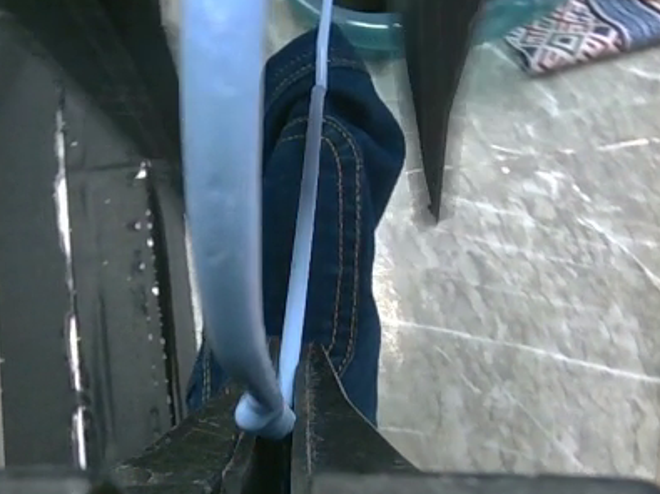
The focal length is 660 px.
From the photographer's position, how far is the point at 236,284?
6.1cm

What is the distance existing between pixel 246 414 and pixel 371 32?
416 mm

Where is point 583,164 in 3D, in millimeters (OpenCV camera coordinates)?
(203, -66, 532)

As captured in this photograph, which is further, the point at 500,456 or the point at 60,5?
the point at 500,456

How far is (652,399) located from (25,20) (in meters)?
0.47

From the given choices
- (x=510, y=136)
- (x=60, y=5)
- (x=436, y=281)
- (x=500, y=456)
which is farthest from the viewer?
(x=510, y=136)

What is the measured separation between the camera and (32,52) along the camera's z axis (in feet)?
1.77

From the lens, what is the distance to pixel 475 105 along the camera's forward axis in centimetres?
54.7

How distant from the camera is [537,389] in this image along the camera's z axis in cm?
46.6

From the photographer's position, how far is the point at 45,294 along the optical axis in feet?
1.54

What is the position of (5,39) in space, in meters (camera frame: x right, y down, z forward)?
(-0.270, -0.173, 0.543)

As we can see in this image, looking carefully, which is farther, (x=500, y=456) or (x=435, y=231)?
(x=435, y=231)

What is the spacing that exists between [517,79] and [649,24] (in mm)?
122

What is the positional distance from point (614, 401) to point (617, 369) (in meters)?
0.02

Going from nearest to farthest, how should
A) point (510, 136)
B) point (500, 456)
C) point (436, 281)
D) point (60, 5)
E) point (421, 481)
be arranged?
point (421, 481)
point (60, 5)
point (500, 456)
point (436, 281)
point (510, 136)

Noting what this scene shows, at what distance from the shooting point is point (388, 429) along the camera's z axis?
0.45 metres

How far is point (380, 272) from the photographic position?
49.1 centimetres

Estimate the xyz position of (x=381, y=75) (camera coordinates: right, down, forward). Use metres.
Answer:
(0.042, -0.140, 0.547)

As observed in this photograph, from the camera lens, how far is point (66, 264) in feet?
1.57

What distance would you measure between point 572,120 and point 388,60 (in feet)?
0.52

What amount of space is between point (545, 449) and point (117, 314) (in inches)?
12.47

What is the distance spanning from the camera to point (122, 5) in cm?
13.2

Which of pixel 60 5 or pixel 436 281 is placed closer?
pixel 60 5
